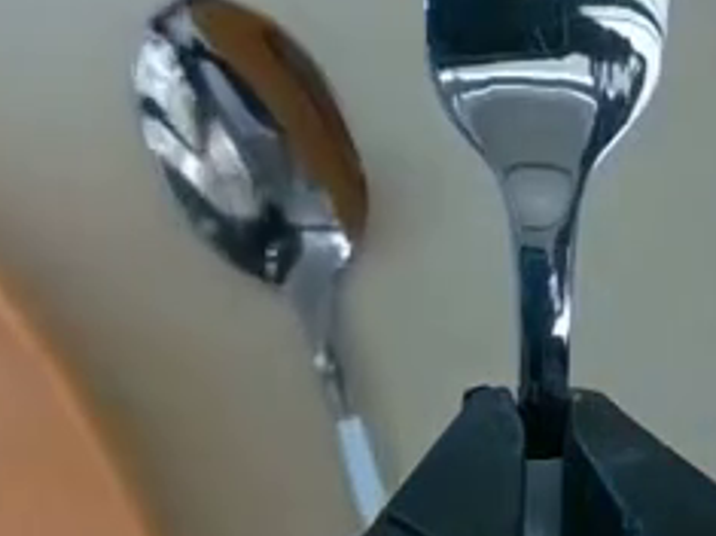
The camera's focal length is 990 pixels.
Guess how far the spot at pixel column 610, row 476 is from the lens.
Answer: Close to 8.1cm.
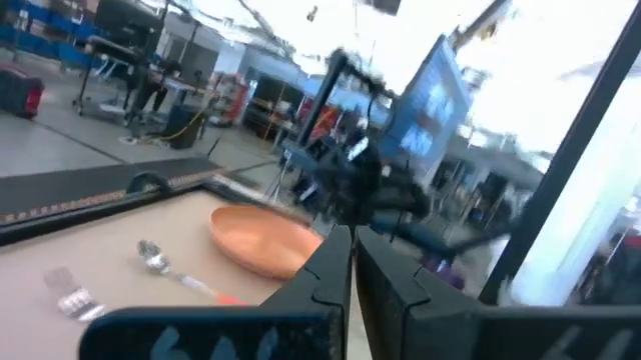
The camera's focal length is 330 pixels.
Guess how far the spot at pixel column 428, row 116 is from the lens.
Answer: Close to 117.3cm.
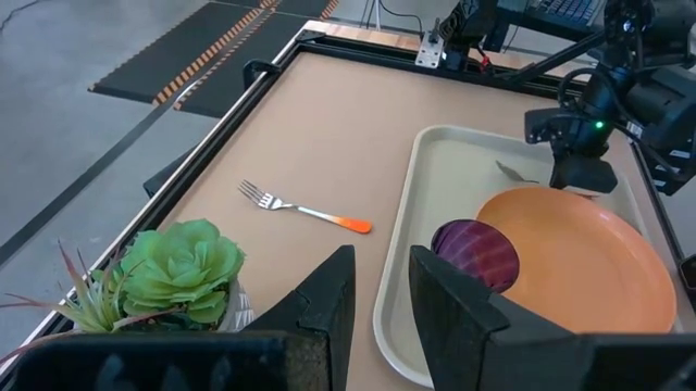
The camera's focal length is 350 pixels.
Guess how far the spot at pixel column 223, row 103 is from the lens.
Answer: Close to 208.5cm.
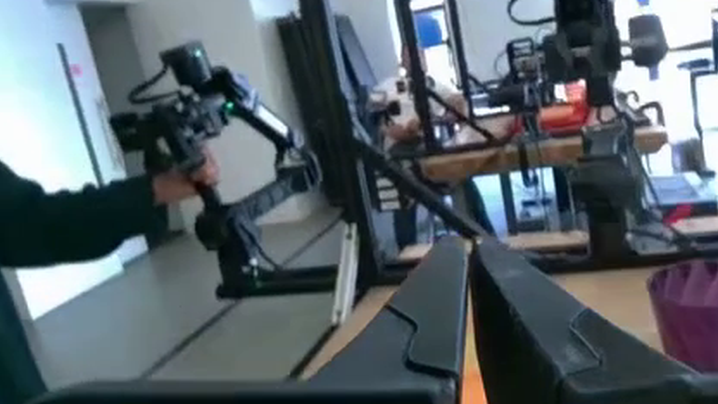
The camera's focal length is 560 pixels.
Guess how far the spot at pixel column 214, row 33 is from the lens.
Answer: Close to 489.8cm.
